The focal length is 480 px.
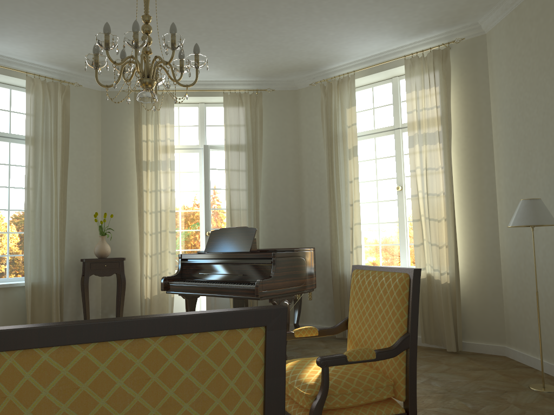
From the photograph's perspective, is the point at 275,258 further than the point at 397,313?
Yes

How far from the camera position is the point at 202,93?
6.95m

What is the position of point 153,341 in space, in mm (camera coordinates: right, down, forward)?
(-258, 280, 1004)

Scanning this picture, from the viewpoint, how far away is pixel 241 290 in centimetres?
459

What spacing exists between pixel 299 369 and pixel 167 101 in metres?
5.09

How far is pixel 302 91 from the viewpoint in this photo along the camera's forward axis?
697 centimetres

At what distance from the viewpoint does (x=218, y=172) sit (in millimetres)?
6977

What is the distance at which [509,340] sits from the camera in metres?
4.97

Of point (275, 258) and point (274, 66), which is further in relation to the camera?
point (274, 66)

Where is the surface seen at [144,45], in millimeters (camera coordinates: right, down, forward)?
(-743, -910, 2693)

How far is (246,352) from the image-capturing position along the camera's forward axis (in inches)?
42.7

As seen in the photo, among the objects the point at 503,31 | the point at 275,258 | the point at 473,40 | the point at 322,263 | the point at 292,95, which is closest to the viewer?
the point at 275,258

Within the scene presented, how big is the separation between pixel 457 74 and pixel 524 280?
2398 millimetres

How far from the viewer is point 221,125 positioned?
23.8 feet

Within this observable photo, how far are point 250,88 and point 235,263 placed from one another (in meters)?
3.07

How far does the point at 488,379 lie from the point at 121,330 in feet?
13.4

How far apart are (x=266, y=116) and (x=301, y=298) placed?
8.70 feet

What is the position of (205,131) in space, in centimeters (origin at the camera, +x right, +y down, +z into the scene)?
(-108, -114, 721)

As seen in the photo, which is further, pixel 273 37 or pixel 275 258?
pixel 273 37

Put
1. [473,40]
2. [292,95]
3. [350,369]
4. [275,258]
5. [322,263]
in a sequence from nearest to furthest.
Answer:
[350,369] → [275,258] → [473,40] → [322,263] → [292,95]

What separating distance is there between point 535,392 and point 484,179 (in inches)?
90.5

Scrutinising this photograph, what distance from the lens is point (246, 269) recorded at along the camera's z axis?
4848mm

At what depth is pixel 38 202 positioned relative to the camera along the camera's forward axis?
19.5 ft
